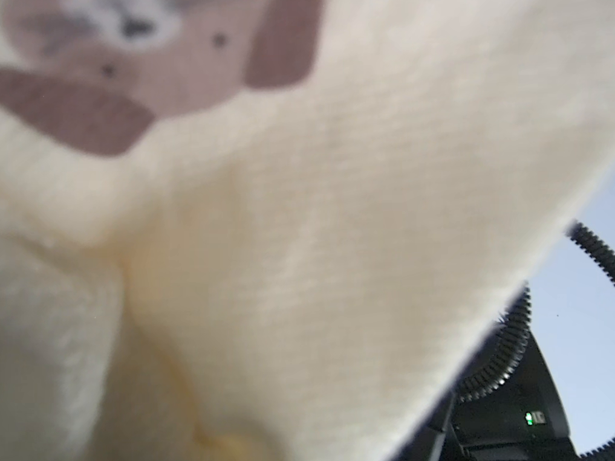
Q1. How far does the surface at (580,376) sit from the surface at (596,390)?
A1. About 21mm

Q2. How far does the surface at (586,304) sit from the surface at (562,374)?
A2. About 93mm

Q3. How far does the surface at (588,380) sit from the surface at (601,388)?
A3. About 16mm

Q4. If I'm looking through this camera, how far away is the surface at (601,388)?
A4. About 620mm

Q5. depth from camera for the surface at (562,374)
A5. About 623mm

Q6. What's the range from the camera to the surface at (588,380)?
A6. About 622mm

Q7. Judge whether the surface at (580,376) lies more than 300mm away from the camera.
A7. Yes

